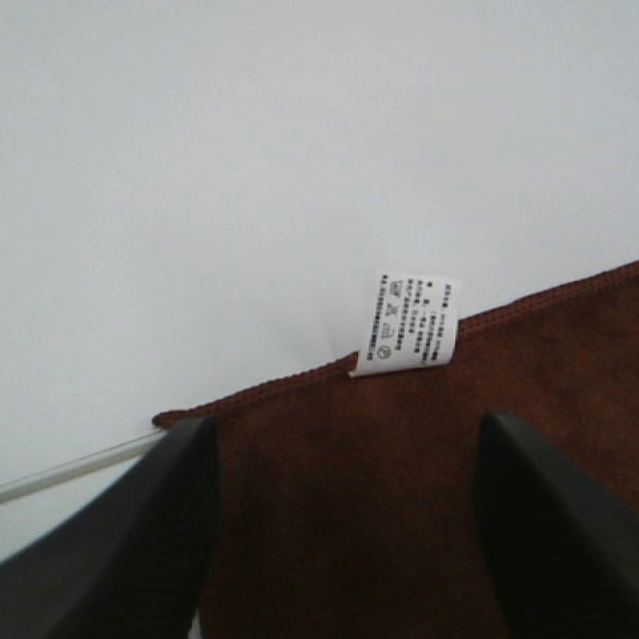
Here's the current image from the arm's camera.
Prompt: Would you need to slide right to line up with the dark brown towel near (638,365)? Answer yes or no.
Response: yes

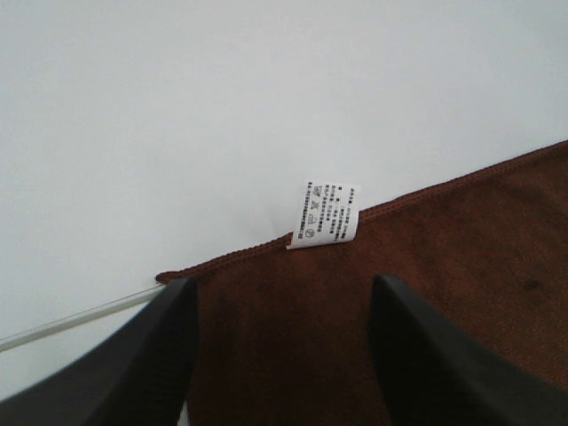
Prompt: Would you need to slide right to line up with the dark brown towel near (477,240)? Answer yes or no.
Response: yes

